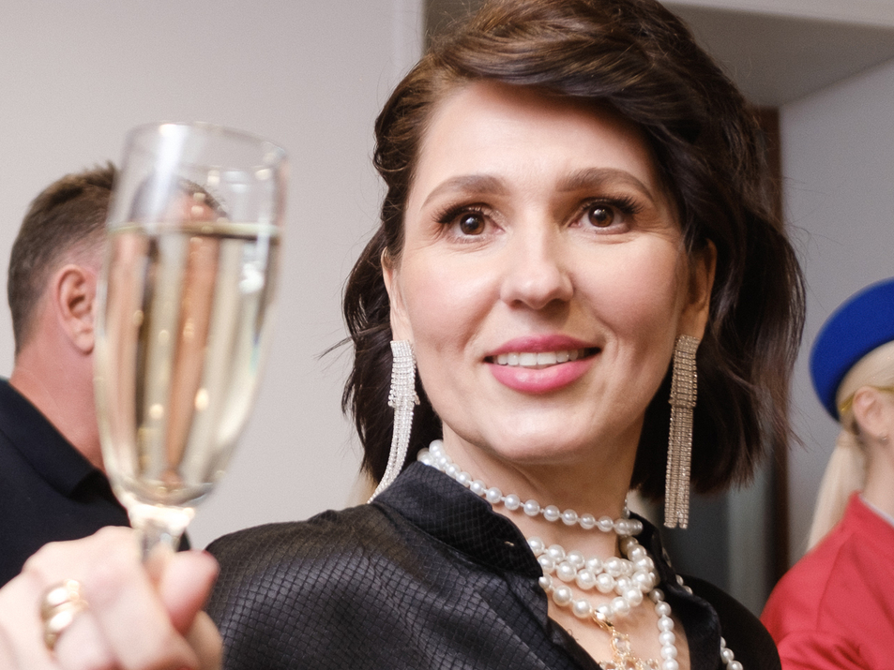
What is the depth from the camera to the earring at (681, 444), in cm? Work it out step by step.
Opposite edges: (686, 335), (674, 528)
Physical size across the view ~ 9.8 cm
Size in the image = sqrt((686 - 674)**2 + (528 - 335)**2) = 193 px
Focal length ~ 1350 px
Depth = focal length * physical size / size in the image = 1350 * 9.8 / 193 = 68.5 cm
